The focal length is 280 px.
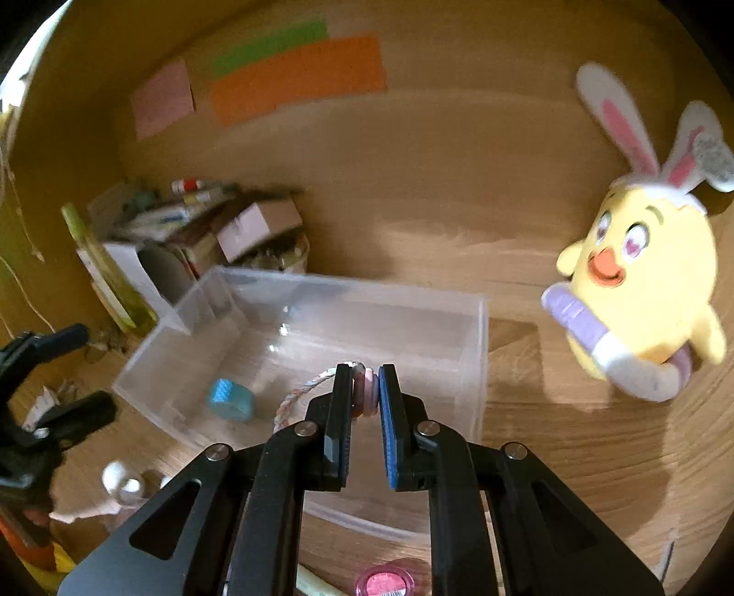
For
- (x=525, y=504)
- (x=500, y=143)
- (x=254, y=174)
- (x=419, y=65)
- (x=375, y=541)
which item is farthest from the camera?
(x=254, y=174)

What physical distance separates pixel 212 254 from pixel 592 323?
369 mm

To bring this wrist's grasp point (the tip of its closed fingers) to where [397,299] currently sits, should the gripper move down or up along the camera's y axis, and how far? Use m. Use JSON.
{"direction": "up", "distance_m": 0.041}

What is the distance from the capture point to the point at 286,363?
260mm

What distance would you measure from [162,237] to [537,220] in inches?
15.11

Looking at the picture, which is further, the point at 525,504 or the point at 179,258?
the point at 179,258

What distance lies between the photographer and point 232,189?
309 mm

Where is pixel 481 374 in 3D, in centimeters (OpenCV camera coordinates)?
(6.6, 3.9, 14.4)

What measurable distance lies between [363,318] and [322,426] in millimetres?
157

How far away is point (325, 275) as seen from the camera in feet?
1.218

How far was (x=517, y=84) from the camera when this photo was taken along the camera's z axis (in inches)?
6.43

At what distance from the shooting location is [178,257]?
0.266 meters

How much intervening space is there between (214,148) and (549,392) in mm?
450

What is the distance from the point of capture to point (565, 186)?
0.209 m

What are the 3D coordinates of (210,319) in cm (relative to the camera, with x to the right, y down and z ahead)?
(-15.6, 1.5, 26.3)

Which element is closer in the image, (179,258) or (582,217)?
(582,217)

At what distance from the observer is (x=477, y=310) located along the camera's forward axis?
0.191m

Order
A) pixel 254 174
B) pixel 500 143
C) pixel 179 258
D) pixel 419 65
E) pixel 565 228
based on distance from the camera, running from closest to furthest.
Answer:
1. pixel 419 65
2. pixel 500 143
3. pixel 565 228
4. pixel 179 258
5. pixel 254 174

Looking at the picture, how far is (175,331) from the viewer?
21.7cm

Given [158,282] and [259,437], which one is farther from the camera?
[158,282]

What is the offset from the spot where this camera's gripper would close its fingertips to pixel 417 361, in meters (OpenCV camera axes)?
(0.048, 0.013, 0.114)

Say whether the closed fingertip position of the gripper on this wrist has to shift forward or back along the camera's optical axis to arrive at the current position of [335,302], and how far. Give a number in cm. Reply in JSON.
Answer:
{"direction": "forward", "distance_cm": 10.7}

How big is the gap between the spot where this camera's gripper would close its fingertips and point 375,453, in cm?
9.2

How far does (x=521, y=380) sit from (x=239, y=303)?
29.2 centimetres

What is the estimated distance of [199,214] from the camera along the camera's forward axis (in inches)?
9.84

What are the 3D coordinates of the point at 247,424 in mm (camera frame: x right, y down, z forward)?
(-98, 103, 212)

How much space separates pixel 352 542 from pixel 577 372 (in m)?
0.236
